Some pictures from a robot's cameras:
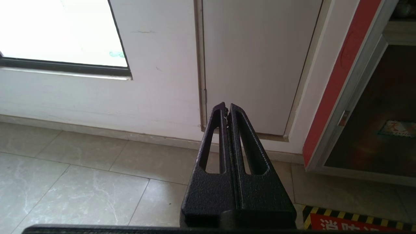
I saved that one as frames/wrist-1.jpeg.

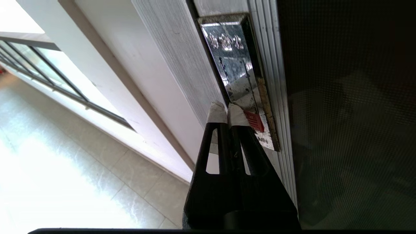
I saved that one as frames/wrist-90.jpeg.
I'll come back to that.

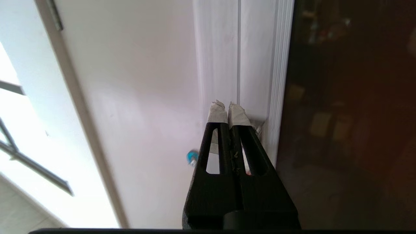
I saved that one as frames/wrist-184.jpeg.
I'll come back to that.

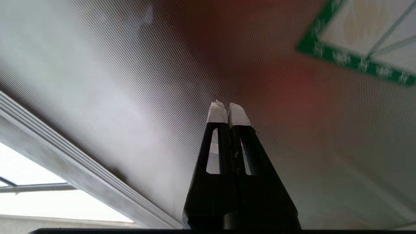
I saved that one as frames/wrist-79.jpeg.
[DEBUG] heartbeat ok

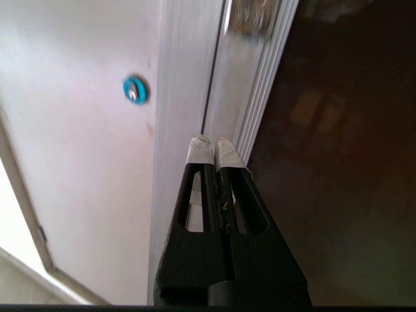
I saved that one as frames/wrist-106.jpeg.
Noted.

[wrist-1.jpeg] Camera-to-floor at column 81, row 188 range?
about 1.29 metres
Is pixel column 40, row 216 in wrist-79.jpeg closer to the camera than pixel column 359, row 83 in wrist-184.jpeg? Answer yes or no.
no
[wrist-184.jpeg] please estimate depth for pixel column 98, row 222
about 1.12 metres
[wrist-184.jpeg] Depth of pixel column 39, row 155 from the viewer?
about 1.48 metres
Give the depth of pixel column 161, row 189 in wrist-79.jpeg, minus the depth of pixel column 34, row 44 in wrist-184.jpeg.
0.37 metres
